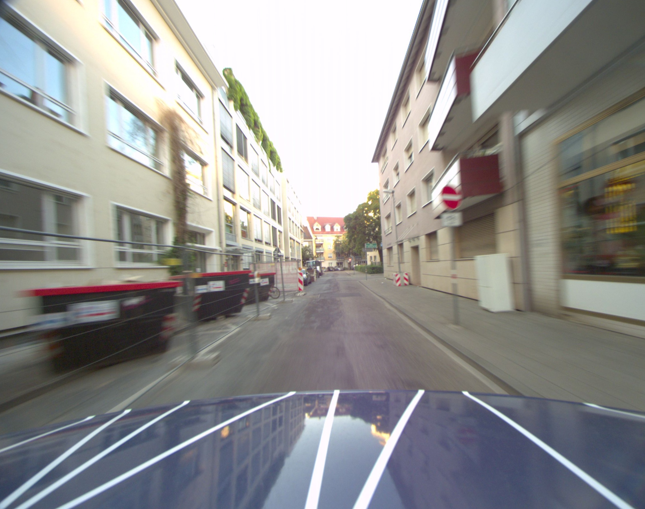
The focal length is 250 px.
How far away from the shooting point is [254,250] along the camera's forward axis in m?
22.0

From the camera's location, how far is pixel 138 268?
964 centimetres

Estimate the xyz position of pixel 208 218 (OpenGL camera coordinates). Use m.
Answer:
(-6.40, 2.01, -14.64)

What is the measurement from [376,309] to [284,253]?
26.2 metres

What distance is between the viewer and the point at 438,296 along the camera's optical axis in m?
10.5

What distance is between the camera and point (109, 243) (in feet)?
27.4

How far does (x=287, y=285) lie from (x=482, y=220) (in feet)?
34.6

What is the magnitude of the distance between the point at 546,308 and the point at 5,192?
14869 mm

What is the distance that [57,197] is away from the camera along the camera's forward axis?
23.5 ft

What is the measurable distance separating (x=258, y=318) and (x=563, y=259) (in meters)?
8.33

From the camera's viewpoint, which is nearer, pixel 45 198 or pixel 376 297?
pixel 45 198

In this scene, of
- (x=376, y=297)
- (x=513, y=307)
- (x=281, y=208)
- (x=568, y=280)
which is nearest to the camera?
(x=568, y=280)

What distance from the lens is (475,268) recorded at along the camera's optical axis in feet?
24.4

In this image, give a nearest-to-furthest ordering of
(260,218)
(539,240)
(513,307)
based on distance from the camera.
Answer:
(539,240) → (513,307) → (260,218)

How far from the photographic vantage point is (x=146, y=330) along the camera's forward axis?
14.5 feet

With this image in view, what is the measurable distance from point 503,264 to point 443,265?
4292mm

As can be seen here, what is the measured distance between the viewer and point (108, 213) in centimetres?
841

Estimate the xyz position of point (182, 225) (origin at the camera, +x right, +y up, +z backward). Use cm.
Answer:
(-623, 130, -1165)

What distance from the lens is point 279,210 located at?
33.5 metres

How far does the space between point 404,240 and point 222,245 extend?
1160 centimetres

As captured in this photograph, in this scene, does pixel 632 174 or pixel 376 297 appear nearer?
pixel 632 174

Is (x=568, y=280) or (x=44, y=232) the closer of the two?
(x=568, y=280)

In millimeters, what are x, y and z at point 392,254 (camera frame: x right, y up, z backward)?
(5999, -22, -20948)
